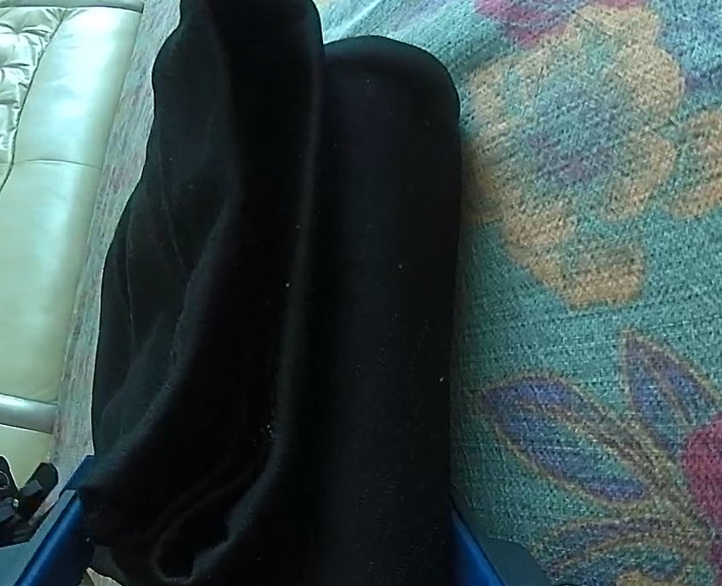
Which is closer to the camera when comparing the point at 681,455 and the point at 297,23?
the point at 681,455

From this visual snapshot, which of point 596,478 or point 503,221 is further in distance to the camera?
point 503,221

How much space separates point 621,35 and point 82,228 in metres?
1.201

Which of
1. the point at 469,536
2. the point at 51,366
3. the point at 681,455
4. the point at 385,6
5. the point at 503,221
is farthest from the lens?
the point at 51,366

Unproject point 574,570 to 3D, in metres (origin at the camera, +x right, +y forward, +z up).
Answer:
(0.044, 0.083, -0.050)

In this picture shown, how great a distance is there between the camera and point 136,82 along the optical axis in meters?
1.005

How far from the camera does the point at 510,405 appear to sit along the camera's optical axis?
0.110 metres

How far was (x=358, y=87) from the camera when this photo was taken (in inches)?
4.96

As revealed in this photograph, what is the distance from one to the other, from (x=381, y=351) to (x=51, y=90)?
141.6 cm

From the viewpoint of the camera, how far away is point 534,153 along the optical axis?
117 mm

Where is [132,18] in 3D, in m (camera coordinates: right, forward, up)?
(-0.614, 1.268, 0.833)

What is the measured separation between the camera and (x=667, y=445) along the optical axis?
77 millimetres

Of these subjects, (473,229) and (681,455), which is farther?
(473,229)

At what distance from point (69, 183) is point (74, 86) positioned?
307mm

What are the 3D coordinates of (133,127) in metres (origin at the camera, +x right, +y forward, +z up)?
(-0.401, 0.859, 0.316)

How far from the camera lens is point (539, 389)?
0.343 ft

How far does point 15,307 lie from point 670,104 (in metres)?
1.184

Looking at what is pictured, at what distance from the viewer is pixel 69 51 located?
3.845ft

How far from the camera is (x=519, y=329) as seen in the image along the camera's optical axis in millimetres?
113

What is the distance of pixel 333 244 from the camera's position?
118mm

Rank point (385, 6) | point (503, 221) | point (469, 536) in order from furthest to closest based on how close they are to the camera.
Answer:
point (385, 6), point (503, 221), point (469, 536)

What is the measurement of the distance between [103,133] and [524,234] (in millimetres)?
1295

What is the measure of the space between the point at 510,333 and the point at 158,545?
9.9cm
